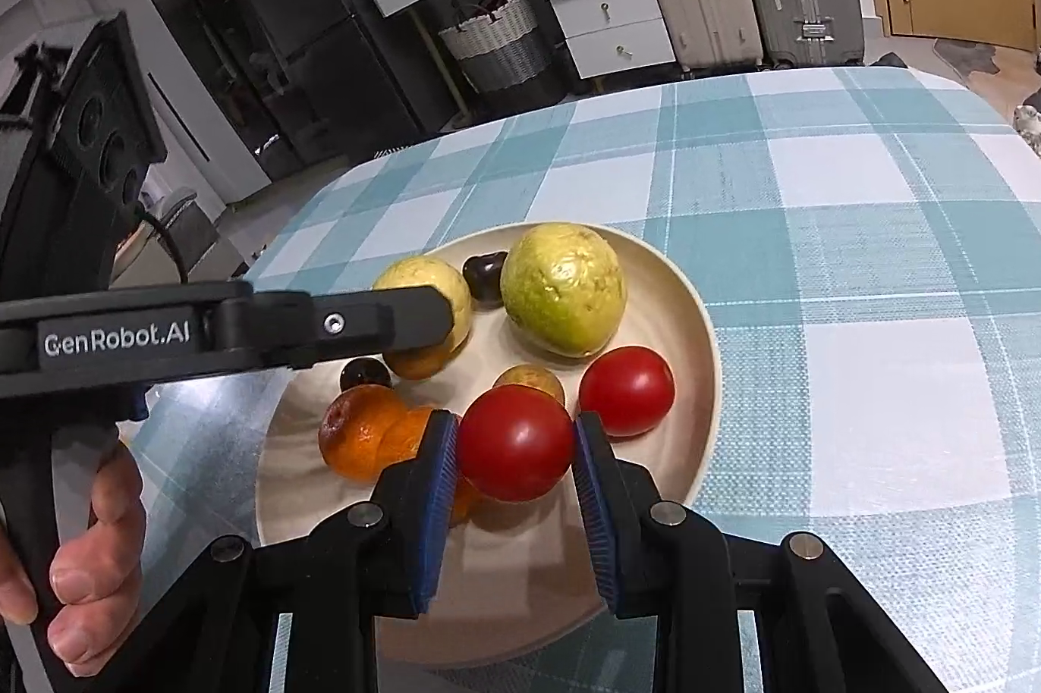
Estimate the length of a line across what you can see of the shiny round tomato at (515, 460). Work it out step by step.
Real size ~ 3.1 cm
Opposite edges: (513, 503), (519, 386)
Size in pixels = sqrt((519 - 513)**2 + (503 - 386)**2) = 117 px
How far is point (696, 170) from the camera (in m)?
0.255
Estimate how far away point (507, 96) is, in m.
1.814
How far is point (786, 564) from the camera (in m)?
0.060
